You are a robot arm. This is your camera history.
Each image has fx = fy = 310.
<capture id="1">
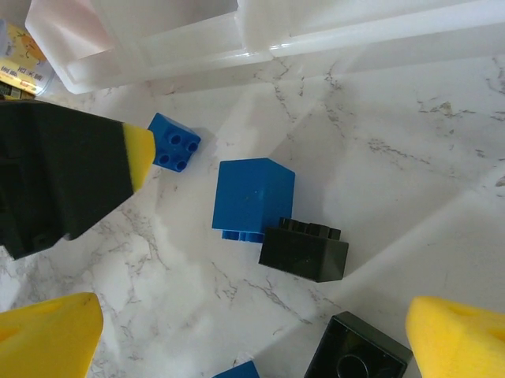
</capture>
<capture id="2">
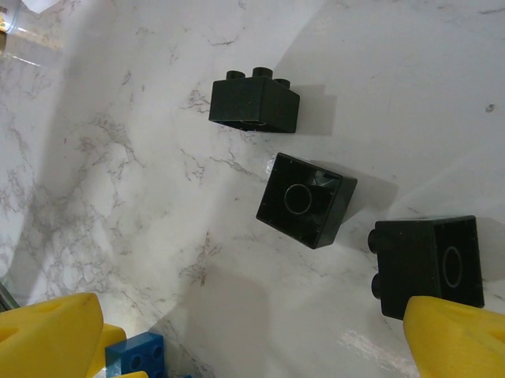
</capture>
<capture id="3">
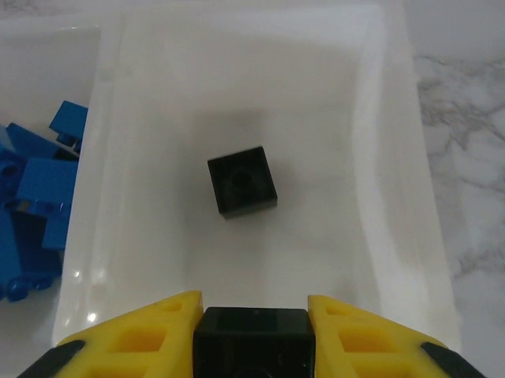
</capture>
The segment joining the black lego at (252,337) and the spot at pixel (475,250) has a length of sixteen centimetres.
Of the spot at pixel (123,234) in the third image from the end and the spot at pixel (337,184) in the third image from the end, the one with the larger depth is the spot at pixel (123,234) in the third image from the end.
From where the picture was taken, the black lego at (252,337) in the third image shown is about seven centimetres away.
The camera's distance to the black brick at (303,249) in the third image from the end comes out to fourteen centimetres.
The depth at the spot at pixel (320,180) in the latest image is nineteen centimetres.
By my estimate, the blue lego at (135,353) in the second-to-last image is twenty centimetres from the camera.
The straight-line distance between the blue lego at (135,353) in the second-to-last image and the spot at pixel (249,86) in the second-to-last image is eighteen centimetres.
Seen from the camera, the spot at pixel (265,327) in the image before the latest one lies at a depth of sixteen centimetres.
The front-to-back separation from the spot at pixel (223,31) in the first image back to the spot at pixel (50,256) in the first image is fifteen centimetres.
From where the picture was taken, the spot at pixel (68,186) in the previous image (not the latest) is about thirty-one centimetres away.
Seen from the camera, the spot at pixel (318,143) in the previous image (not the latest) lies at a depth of fifteen centimetres.
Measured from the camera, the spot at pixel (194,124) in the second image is twenty centimetres away.
